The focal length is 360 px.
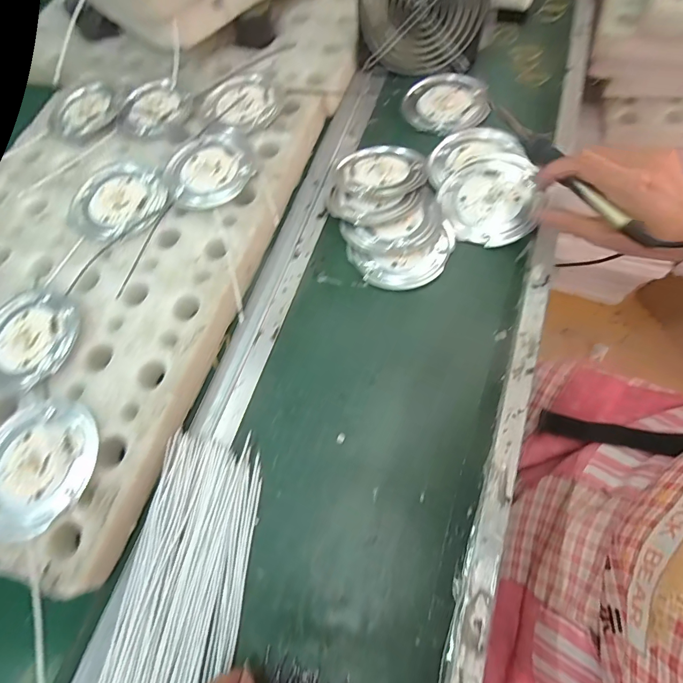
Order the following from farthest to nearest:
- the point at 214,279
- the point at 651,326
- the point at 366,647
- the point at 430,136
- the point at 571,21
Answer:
the point at 651,326 → the point at 571,21 → the point at 430,136 → the point at 214,279 → the point at 366,647

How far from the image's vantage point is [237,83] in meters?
0.456

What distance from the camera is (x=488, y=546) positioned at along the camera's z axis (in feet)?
0.893

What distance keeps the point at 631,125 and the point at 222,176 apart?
2.167ft

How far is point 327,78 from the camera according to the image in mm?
456

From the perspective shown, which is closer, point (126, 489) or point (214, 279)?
point (126, 489)

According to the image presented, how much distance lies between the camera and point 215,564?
285mm

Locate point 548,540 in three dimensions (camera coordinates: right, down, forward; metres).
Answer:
(0.195, 0.188, 0.342)

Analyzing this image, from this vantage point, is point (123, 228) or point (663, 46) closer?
point (123, 228)

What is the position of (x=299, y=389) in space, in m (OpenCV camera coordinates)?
(-0.039, 0.044, 0.334)

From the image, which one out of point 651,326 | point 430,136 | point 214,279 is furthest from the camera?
point 651,326

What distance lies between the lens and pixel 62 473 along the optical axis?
293 mm

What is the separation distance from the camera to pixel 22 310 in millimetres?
358

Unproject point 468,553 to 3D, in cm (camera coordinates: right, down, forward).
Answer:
(9.6, 16.1, 27.5)

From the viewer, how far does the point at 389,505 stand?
0.292 meters

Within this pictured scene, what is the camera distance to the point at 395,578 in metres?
0.273

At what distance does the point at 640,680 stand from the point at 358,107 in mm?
562

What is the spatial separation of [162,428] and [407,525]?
0.712 feet

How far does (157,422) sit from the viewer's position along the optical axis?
1.007ft

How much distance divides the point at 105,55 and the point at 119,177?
281 mm

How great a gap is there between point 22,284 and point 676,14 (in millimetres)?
848

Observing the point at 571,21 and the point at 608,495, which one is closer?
the point at 608,495

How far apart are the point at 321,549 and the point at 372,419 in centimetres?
11.0
